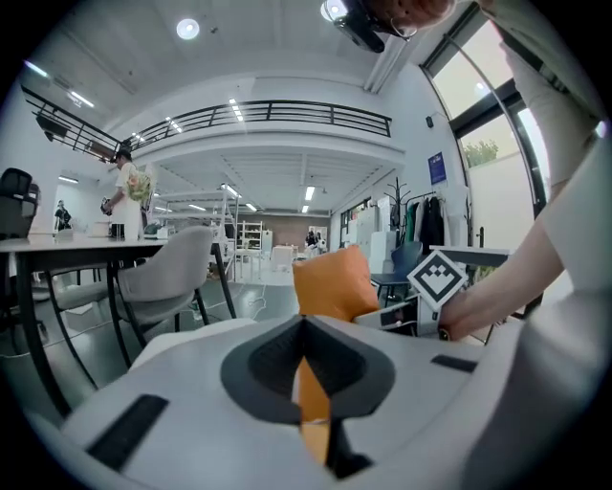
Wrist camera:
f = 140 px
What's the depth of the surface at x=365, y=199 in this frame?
4.234 meters
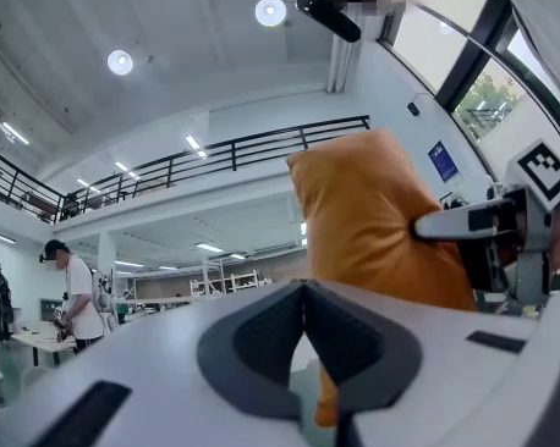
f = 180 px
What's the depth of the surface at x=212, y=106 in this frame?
3.453 meters
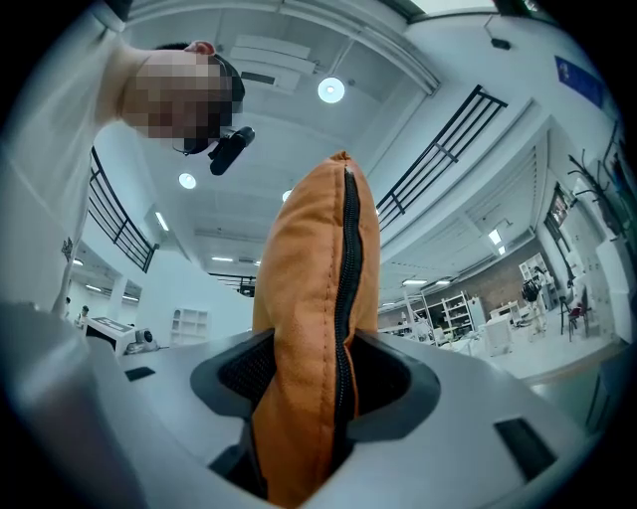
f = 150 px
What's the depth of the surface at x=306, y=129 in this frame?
3.411 meters
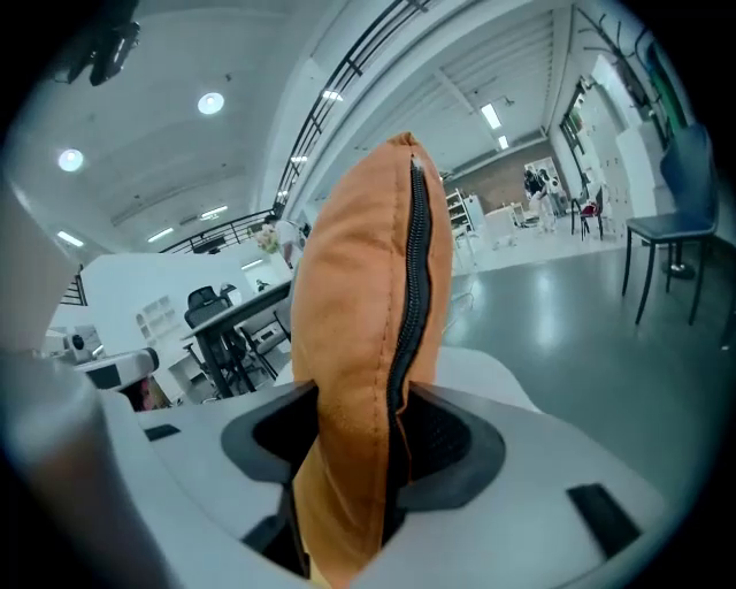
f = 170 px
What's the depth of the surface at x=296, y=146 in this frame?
3.001 meters
